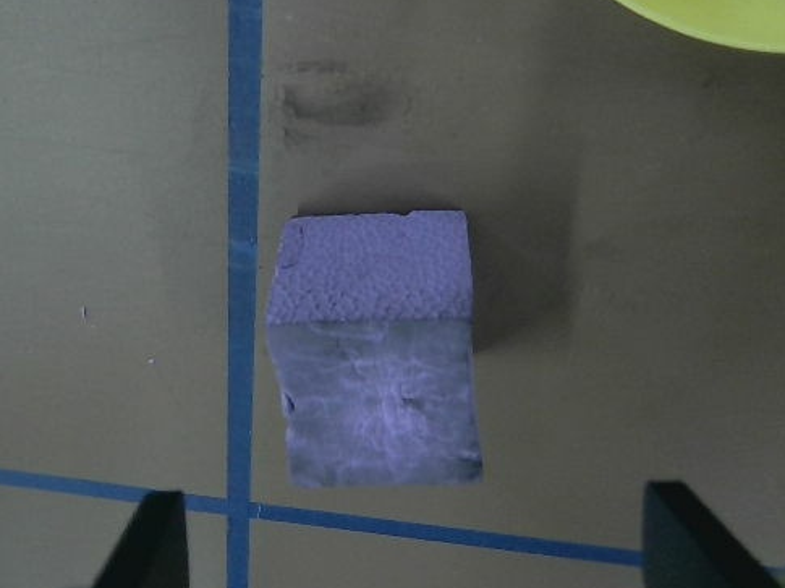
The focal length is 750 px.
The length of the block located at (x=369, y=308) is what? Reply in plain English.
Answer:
Looks like 83 mm.
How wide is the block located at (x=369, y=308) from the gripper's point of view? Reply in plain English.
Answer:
Looks like 54 mm.
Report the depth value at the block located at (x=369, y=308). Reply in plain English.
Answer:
Approximately 200 mm.
